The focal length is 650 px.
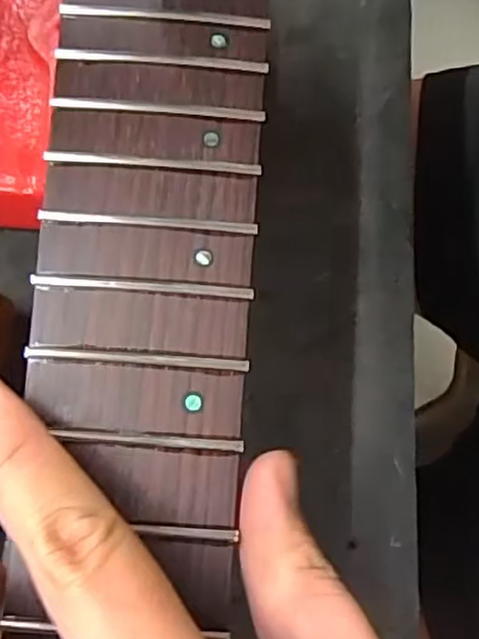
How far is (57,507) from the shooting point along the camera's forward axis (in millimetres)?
133

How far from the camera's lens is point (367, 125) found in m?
0.305

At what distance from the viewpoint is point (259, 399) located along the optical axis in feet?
0.863

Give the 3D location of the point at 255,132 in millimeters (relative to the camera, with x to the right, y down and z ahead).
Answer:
(4, -53, 195)

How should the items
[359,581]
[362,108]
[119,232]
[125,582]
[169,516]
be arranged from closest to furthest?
1. [125,582]
2. [169,516]
3. [119,232]
4. [359,581]
5. [362,108]

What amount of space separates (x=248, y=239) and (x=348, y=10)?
7.64 inches

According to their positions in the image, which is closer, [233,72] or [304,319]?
[233,72]

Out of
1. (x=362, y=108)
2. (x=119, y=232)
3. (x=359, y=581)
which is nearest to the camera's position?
(x=119, y=232)

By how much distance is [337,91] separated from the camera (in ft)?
1.013

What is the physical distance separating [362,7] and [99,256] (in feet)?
0.721

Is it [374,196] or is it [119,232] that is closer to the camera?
[119,232]

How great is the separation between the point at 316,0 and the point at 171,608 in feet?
0.958

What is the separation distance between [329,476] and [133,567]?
140mm

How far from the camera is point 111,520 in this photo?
136mm

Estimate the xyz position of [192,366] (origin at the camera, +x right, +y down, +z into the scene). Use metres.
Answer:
(-0.013, 0.013, 0.172)

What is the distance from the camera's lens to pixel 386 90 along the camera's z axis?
1.024 ft

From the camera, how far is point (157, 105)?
19.4cm

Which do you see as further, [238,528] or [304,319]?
[304,319]

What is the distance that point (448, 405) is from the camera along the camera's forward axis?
0.699 meters

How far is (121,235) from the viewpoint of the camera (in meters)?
0.182

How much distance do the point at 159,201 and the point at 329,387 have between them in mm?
118

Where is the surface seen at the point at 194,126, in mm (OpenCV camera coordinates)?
(-13, -55, 194)

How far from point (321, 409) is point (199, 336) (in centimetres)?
10.4
